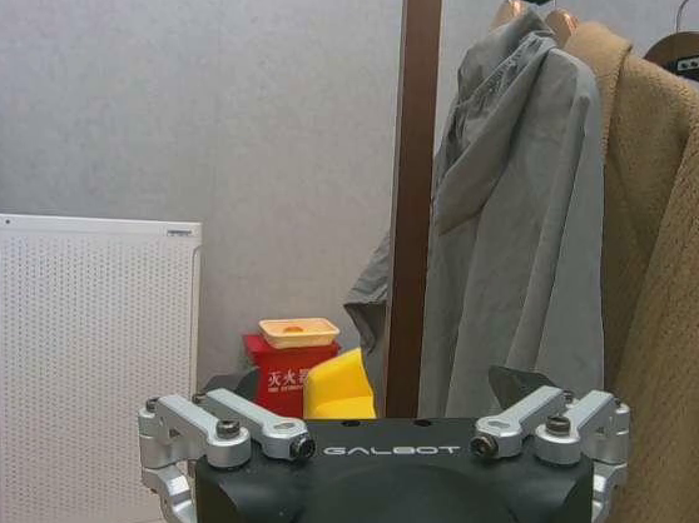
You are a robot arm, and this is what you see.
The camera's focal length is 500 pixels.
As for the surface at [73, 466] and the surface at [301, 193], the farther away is the surface at [301, 193].
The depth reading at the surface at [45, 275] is 4.4 feet.
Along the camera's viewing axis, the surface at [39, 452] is 4.6 feet out.
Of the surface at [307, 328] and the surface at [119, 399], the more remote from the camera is the surface at [307, 328].
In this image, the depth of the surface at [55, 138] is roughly 5.4 feet.
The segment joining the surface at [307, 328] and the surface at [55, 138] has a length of 3.6 feet.
